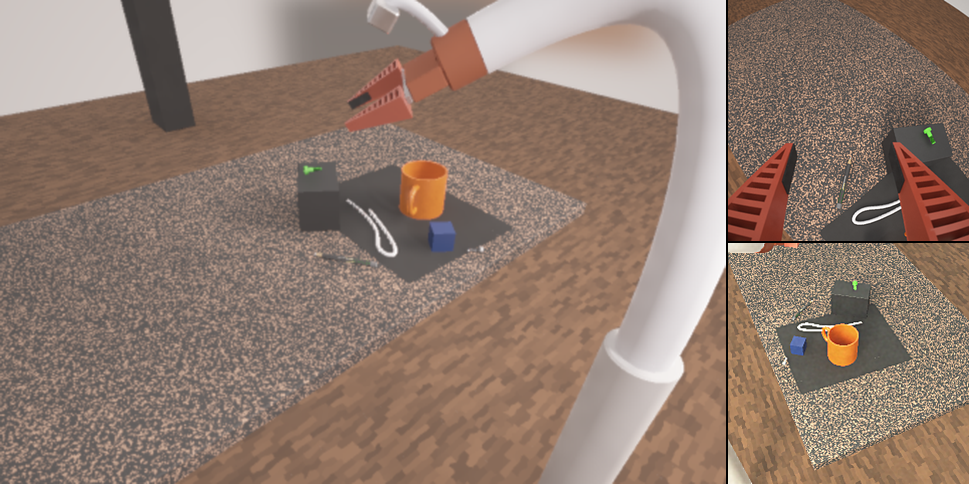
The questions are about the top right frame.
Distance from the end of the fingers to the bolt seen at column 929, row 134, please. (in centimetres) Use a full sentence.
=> Right now, the bolt seen at column 929, row 134 is 25.0 cm from the gripper tips.
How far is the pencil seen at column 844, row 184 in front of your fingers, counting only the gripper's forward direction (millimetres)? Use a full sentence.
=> Along where the gripper points, the separation between its tips and the pencil seen at column 844, row 184 is 128 mm.
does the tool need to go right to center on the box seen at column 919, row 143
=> Yes
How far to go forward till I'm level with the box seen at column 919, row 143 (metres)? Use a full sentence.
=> The along-axis distance from the fingertips to the box seen at column 919, row 143 works out to 0.147 m.
